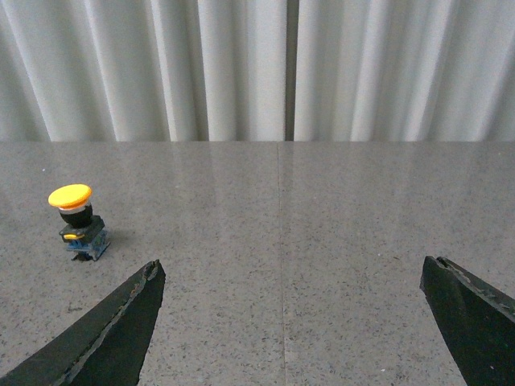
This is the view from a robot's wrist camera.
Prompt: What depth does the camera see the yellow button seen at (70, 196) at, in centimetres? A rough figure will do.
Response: 32 cm

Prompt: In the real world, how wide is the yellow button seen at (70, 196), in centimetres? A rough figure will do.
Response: 4 cm

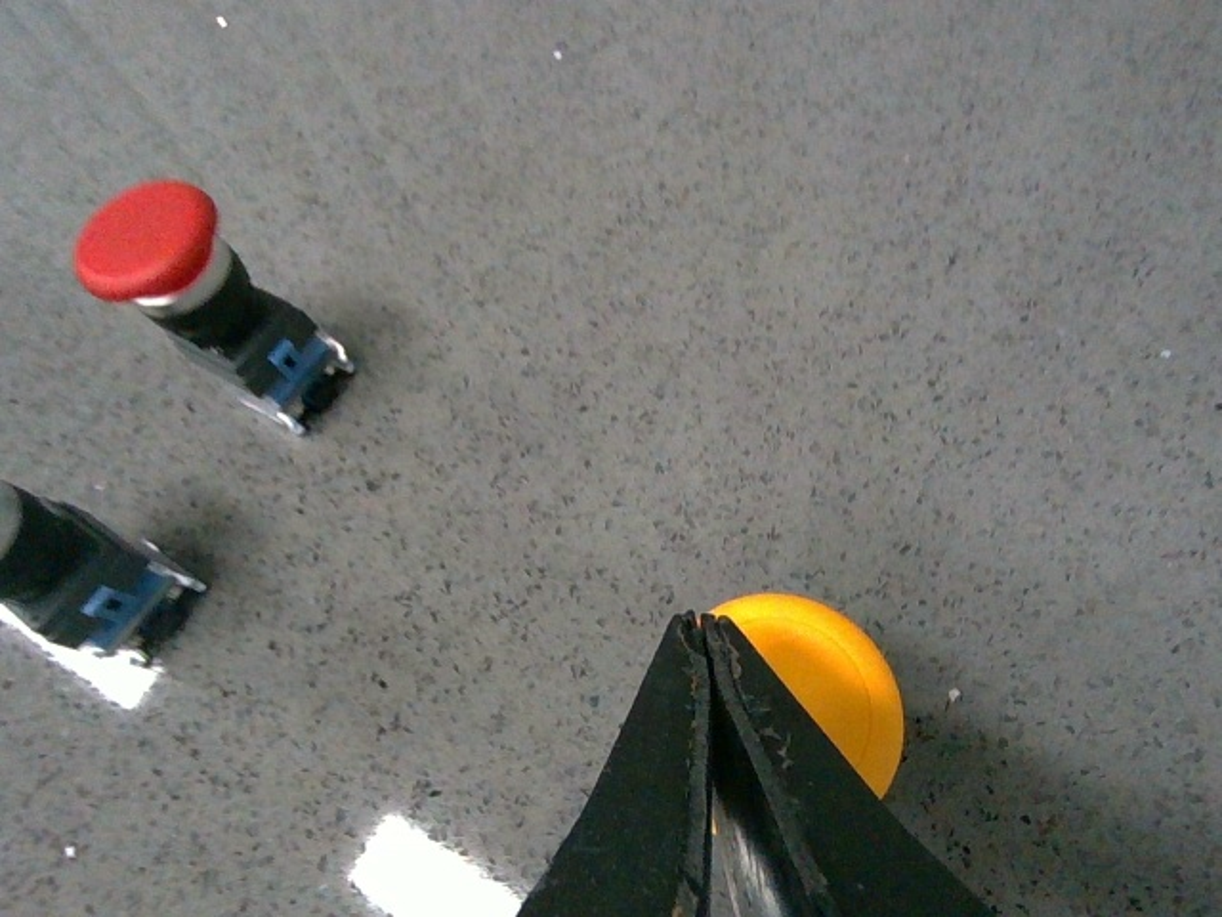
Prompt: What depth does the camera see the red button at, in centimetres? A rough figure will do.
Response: 19 cm

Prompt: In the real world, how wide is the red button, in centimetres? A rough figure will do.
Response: 3 cm

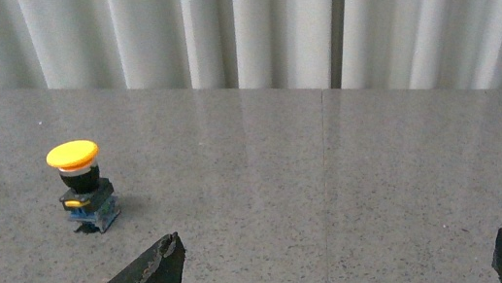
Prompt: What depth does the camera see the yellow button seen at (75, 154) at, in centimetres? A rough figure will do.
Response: 32 cm

